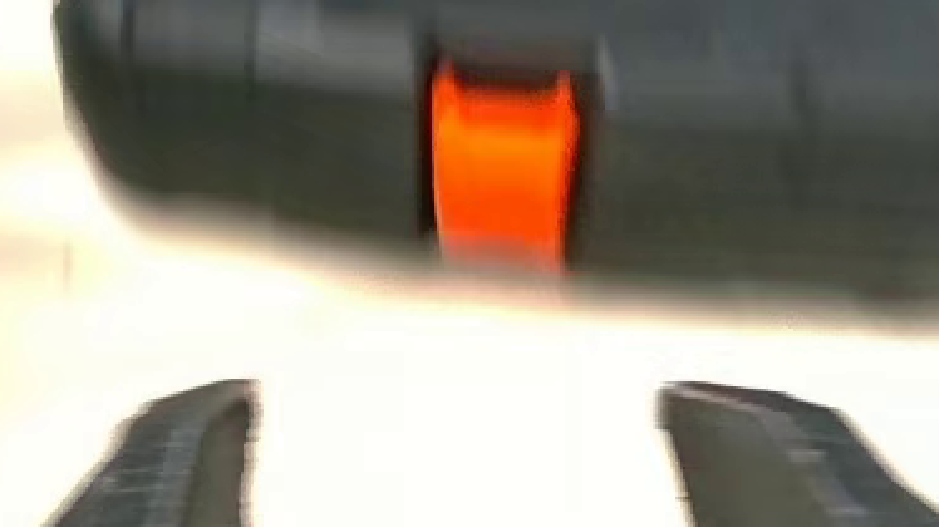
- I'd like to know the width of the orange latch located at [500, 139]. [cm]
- 2.8cm
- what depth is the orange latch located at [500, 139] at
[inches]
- 7.7in
